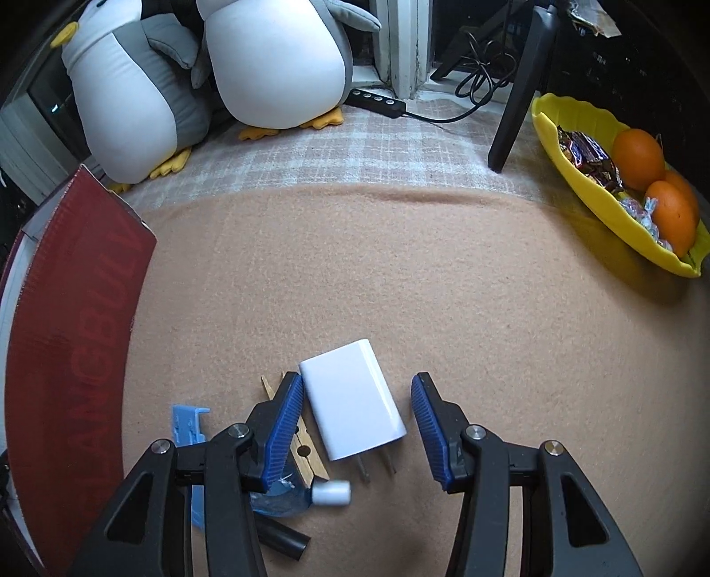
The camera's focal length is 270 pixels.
- Where along the depth axis is the point at (551, 166), counting from the camera?
(A) 11 centimeters
(B) 18 centimeters
- (B) 18 centimeters
- Does the camera see the white charger @ (355, 406) at a greater distance than the tan cloth @ (400, 274)?
(A) Yes
(B) No
- (B) No
- camera to the point at (197, 124) distance pls
(A) 20 centimeters
(B) 30 centimeters
- (A) 20 centimeters
